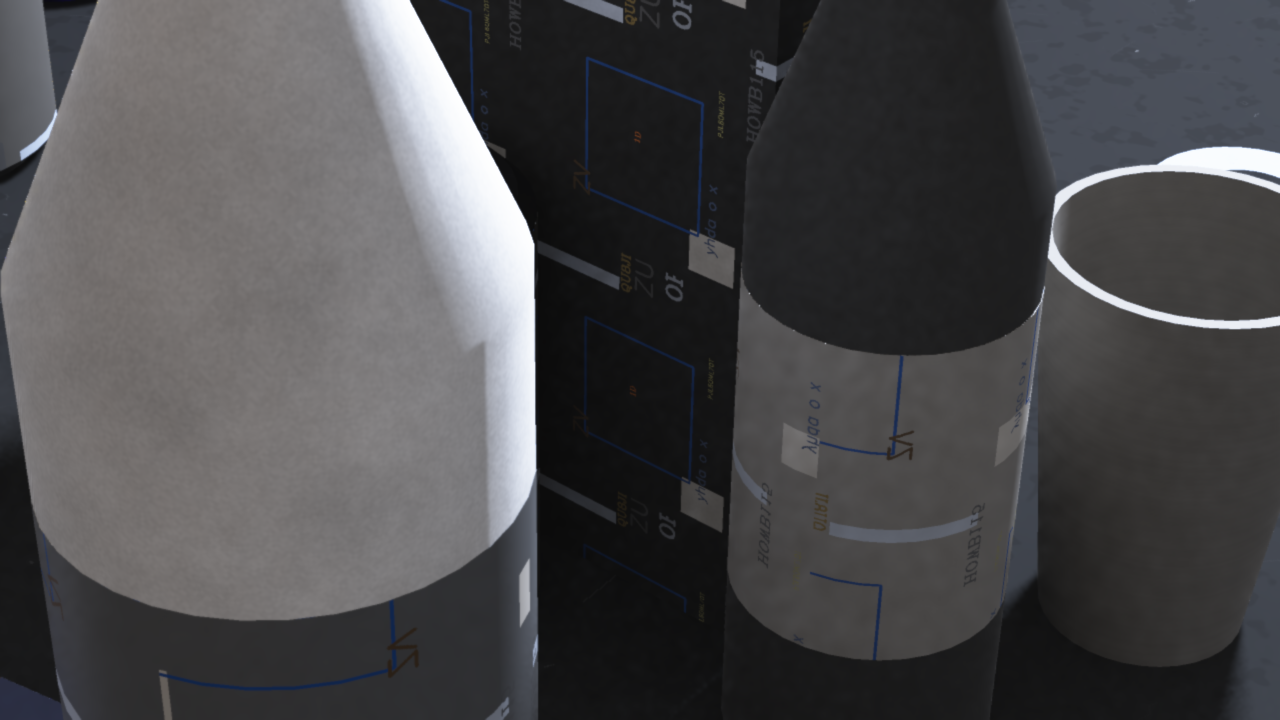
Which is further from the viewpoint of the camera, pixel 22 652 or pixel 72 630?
pixel 22 652

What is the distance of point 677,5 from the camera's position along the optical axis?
499mm

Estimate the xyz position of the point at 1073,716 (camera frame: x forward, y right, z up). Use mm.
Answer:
(553, 97, -80)

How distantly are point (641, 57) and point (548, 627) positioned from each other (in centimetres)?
14.2

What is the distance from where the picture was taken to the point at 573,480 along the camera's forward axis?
58.7 centimetres

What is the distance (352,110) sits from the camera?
1.055ft

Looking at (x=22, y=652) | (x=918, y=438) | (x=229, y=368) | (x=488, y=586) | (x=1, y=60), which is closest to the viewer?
(x=229, y=368)

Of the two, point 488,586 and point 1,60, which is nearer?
point 488,586

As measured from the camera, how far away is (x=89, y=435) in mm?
334

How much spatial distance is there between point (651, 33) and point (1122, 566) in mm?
161

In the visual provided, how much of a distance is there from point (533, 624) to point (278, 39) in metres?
0.112

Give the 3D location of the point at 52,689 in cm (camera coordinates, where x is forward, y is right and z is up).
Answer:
(55.5, -13.2, -7.4)

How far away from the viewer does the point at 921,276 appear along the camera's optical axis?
1.496 feet

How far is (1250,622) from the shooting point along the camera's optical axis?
582 millimetres

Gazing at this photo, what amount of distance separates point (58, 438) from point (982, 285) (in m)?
0.190

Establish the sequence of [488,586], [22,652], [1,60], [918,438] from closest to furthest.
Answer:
[488,586] → [918,438] → [22,652] → [1,60]

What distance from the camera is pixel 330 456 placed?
33.0 centimetres

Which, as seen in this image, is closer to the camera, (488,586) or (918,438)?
(488,586)

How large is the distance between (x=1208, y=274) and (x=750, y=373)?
136mm

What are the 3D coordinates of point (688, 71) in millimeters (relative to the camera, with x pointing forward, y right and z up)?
(505, 10, 59)

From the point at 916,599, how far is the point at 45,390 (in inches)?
8.55

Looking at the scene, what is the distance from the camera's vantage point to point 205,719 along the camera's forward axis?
35.4 cm

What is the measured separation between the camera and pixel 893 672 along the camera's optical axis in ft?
1.671
